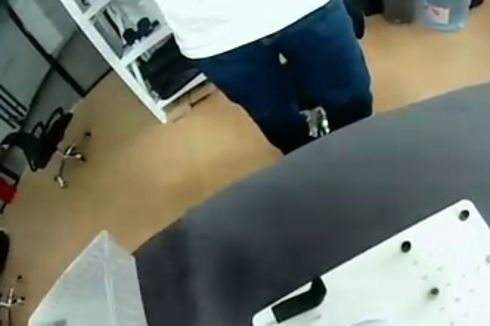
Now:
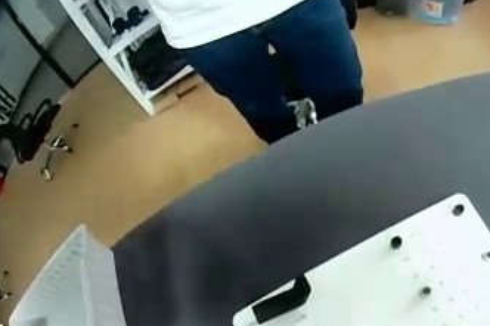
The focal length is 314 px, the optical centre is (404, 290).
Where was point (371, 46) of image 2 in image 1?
[379, 53]
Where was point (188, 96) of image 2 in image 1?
[200, 105]
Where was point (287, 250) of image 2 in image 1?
[303, 253]
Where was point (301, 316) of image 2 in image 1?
[317, 316]
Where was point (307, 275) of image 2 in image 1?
[323, 277]
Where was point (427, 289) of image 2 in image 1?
[435, 290]
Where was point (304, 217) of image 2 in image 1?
[319, 224]
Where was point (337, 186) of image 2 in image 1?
[349, 194]
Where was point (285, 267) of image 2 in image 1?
[302, 270]
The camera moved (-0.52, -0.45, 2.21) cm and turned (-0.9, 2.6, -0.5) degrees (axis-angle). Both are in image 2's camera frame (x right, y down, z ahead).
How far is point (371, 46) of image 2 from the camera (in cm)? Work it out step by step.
Match in image 1: (379, 53)
Lens distortion: too large to triangulate
Depth ~ 130.2 cm
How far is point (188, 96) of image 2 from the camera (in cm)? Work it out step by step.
Match in image 1: (200, 105)
Lens distortion: too large to triangulate
Depth ~ 120.6 cm
